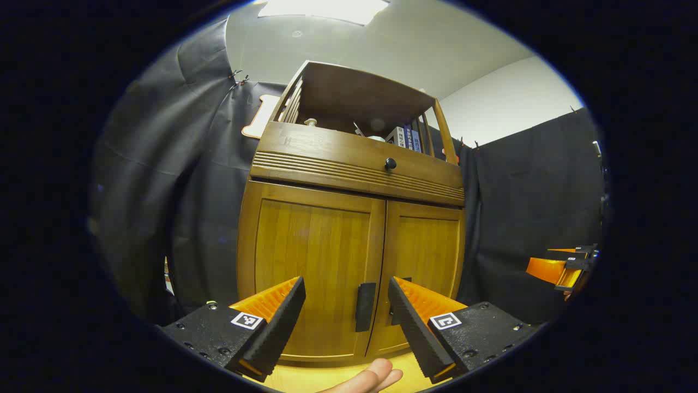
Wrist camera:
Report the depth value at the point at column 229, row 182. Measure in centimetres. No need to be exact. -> 60cm.
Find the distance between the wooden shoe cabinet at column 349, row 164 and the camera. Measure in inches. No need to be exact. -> 14in.
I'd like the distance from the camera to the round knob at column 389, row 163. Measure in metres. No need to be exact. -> 0.36m.
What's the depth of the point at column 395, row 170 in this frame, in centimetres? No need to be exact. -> 38cm.
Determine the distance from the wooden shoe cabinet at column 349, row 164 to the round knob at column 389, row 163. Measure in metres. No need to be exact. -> 0.09m.
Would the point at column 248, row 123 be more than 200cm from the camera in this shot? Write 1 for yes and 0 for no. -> 0
